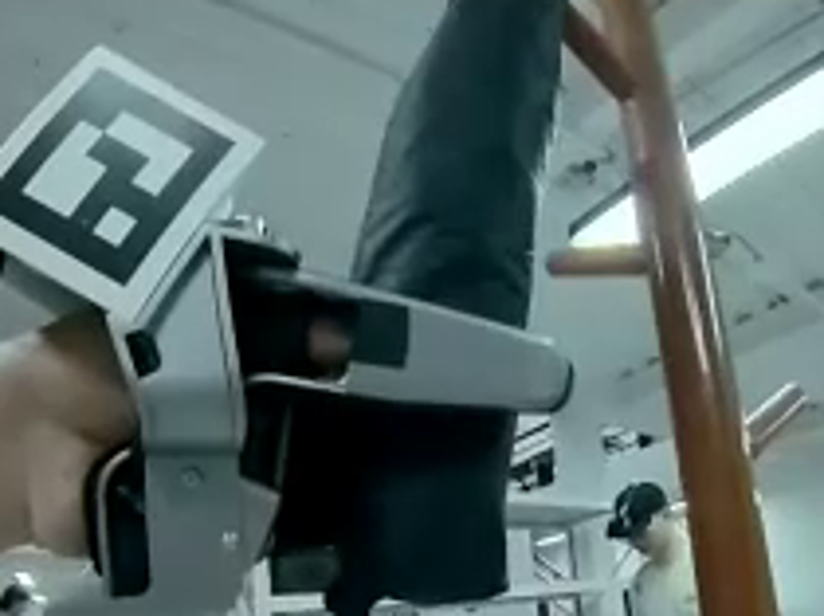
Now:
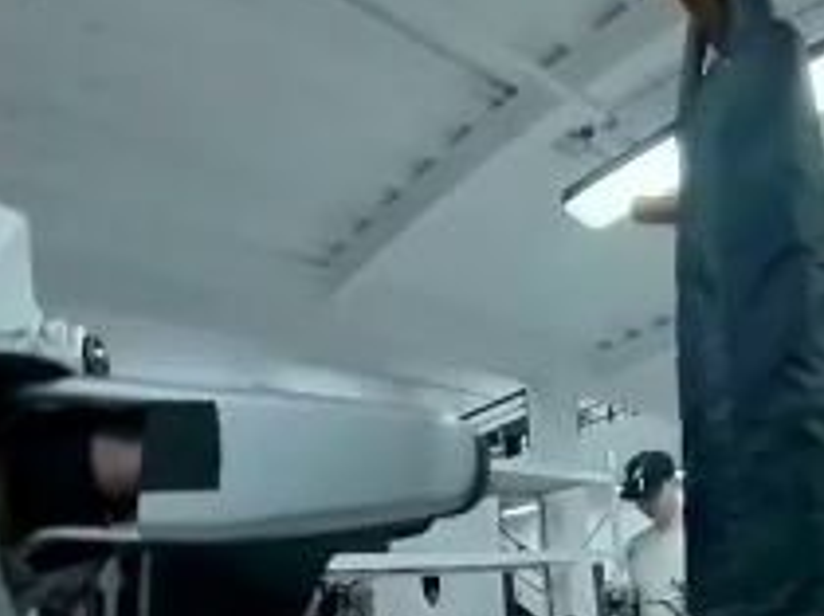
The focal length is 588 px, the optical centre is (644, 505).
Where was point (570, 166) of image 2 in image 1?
[574, 201]
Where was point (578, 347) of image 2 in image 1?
[601, 376]
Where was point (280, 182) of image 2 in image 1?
[296, 232]
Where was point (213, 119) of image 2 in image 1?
hidden
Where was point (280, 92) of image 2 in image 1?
[288, 146]
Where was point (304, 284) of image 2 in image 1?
hidden
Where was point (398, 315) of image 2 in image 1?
hidden
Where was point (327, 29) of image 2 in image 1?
[328, 83]
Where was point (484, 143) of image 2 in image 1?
hidden
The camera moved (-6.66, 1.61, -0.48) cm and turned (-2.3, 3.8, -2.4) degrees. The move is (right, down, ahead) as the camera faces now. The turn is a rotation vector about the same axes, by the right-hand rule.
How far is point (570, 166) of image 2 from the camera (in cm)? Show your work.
Same point in image 1: (574, 201)
Lens distortion: too large to triangulate
Depth by eye ≈ 210.7 cm
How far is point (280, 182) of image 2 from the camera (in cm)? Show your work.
Same point in image 1: (296, 232)
Lens distortion: too large to triangulate
Depth by eye ≈ 191.0 cm
